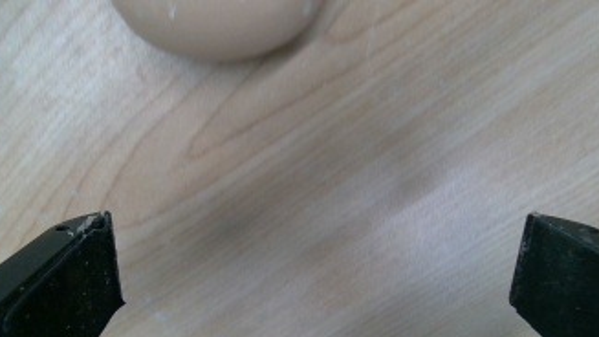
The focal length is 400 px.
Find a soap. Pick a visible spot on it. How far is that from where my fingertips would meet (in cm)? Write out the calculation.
Where the fingertips would meet: pixel (307, 246), depth ≈ 11.4 cm
Soap: pixel (206, 30), depth ≈ 10.5 cm
Ahead = object depth - fingertip depth = 10.5 - 11.4 = -0.9 cm
Right of the fingertips ≈ -2.7 cm
Down from the fingertips ≈ -5.8 cm
Total distance = sqrt(ahead^2 + right^2 + down^2) = sqrt((-0.9)^2 + (-2.7)^2 + (-5.8)^2) = 6.5 cm
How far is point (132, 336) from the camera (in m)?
0.14
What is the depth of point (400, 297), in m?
0.13
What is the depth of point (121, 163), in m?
0.12
